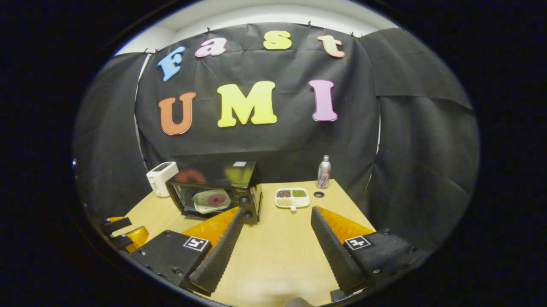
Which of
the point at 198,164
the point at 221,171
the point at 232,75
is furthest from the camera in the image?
the point at 232,75

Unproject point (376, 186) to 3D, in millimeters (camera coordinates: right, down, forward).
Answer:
(751, 253, 777)

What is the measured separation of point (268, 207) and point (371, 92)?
1.06 m

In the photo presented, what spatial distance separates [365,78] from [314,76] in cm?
41.5

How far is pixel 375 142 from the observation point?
0.78 meters

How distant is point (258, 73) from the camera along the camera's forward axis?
678 millimetres

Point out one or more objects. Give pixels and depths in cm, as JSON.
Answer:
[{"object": "small cap", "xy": [319, 194], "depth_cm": 61.9}]

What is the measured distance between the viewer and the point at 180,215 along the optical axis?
46.1 cm

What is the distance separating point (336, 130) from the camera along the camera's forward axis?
0.77 m

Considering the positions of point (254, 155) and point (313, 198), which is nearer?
point (313, 198)

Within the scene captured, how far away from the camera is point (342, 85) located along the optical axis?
682 mm

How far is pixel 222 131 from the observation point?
762mm

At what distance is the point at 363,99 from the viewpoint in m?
0.70

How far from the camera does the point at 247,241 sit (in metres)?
0.37

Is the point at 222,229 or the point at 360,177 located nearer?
the point at 222,229

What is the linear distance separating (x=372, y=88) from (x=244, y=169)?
1037mm

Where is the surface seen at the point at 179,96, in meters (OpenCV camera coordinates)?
(-0.650, -0.470, 0.667)

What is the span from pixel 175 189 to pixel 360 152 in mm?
1070
